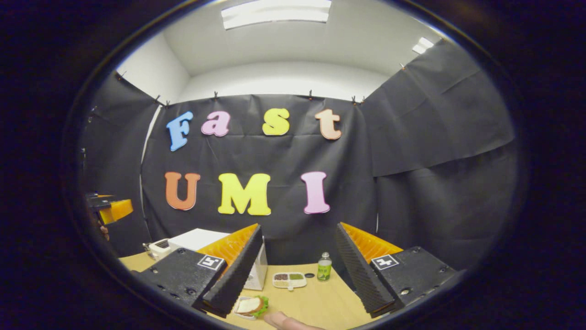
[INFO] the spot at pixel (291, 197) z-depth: 34.9 inches
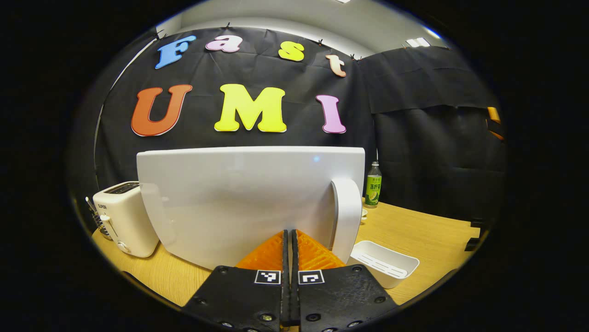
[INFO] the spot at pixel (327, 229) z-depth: 5.7 inches
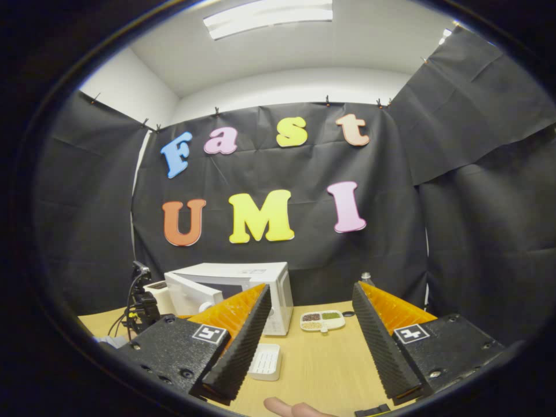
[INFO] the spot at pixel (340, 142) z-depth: 38.1 inches
